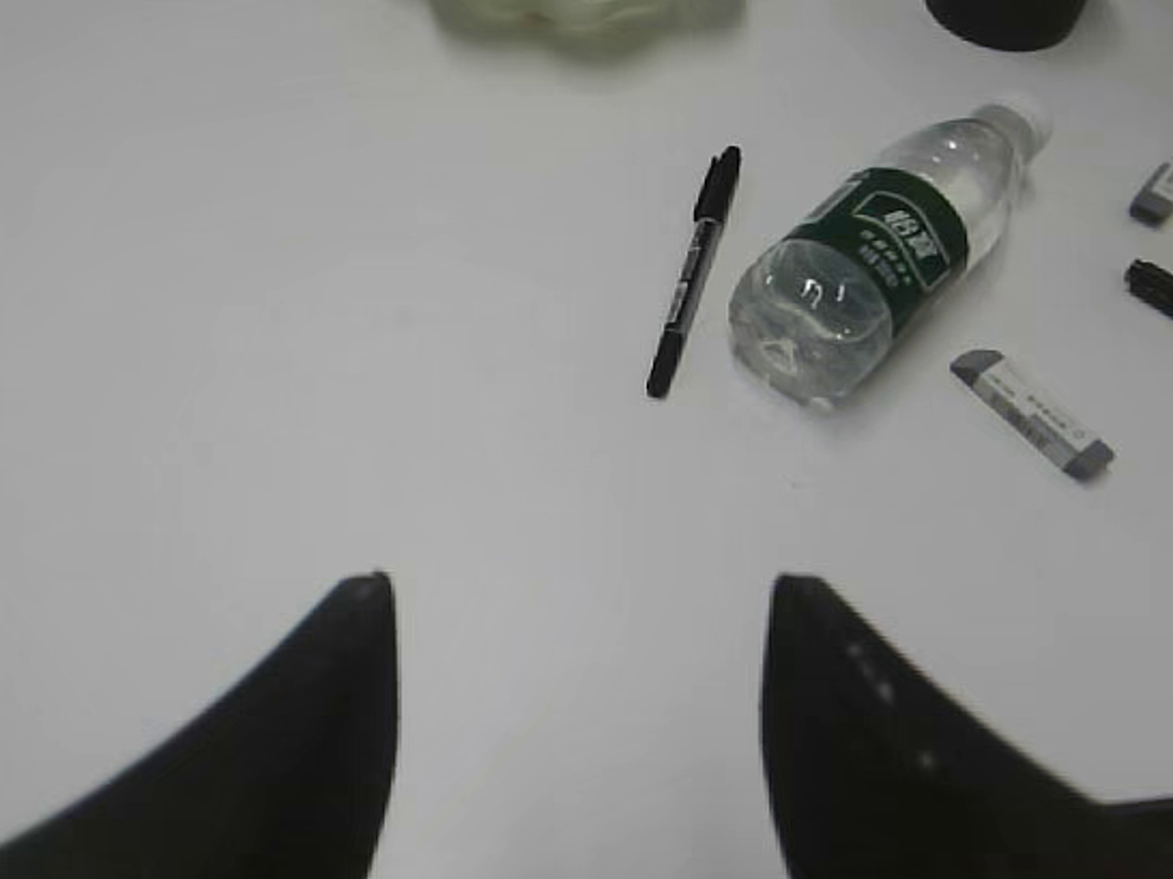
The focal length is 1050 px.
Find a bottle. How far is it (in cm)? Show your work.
Position in the image: (828, 299)
Edges: (843, 187), (945, 288)
Size in the image = sqrt((945 - 843)^2 + (288 - 187)^2) = 144 px
Actual size: about 5.4 cm
Depth = focal length * actual size / size in the image = 1050 * 5.4 / 144 = 39.4 cm
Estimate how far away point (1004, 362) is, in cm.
41.1
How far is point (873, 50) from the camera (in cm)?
53.6
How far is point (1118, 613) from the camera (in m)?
0.36
